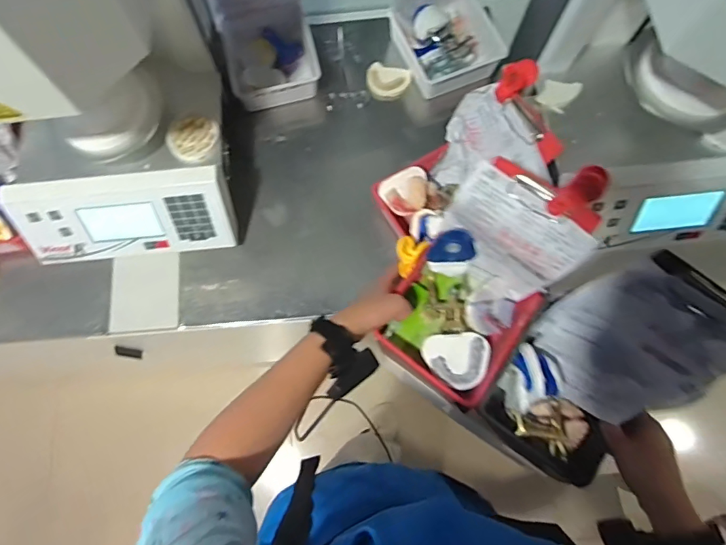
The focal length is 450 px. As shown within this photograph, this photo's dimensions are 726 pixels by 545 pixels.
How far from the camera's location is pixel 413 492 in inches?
21.57

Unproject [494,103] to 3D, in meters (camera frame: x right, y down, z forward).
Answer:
(0.180, -0.233, 0.639)

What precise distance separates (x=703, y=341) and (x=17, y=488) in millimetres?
2101

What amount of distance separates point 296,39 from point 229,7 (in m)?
0.130

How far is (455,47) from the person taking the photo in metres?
0.800

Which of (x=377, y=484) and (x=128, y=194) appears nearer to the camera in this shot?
(x=377, y=484)

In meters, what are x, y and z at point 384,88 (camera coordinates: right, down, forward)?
(0.039, -0.349, 0.864)

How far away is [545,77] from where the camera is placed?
29.68 inches

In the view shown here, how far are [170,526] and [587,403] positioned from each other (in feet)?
1.583

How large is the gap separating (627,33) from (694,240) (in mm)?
339

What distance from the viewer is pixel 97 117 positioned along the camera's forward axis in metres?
0.617

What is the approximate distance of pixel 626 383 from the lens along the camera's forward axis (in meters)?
0.570

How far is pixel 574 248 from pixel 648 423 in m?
0.230

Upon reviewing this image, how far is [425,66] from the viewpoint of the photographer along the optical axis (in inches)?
32.41

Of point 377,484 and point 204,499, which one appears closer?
point 204,499

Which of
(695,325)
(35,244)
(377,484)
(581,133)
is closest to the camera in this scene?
(695,325)

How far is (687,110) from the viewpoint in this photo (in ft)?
2.059

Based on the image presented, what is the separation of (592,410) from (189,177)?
0.621 m

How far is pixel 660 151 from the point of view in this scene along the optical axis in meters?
0.755

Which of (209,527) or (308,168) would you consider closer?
(209,527)

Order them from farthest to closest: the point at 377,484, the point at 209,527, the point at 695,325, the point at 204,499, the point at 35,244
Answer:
the point at 35,244 > the point at 377,484 > the point at 695,325 > the point at 204,499 > the point at 209,527

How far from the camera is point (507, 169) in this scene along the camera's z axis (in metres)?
0.498

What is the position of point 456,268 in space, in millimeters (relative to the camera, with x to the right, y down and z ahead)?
(124, -5, 621)
